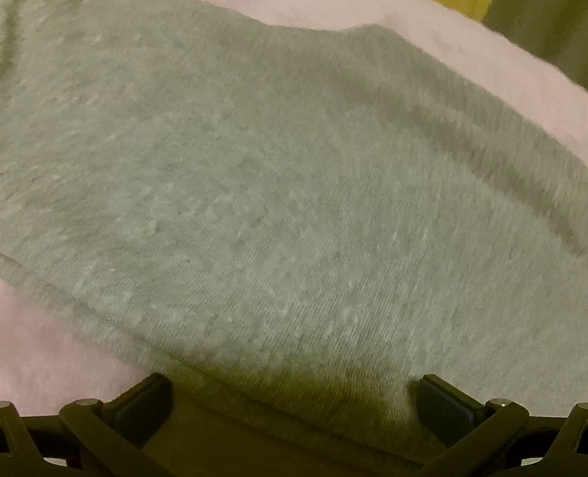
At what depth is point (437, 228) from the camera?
7.58 inches

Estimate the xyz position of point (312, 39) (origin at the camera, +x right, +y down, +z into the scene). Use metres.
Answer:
(0.013, -0.136, 0.254)

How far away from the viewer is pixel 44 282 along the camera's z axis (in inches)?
5.87

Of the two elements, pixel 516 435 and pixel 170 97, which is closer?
pixel 516 435

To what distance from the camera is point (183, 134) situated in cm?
20.3

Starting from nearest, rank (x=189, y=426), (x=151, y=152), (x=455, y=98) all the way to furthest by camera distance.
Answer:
(x=189, y=426), (x=151, y=152), (x=455, y=98)

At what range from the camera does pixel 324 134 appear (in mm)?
217

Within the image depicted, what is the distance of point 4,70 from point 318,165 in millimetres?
204

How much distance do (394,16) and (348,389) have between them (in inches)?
14.46

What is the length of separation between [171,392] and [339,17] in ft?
1.127

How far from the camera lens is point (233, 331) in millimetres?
153

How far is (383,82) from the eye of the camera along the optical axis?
0.801ft

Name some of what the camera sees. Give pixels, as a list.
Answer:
- pants (236, 195)

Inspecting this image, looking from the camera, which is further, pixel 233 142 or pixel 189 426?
pixel 233 142

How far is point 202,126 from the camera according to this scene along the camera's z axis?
20.8 cm

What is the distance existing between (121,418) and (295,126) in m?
0.171

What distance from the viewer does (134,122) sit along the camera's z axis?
7.91 inches

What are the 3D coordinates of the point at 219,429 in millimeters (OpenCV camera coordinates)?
(-28, 70, 138)
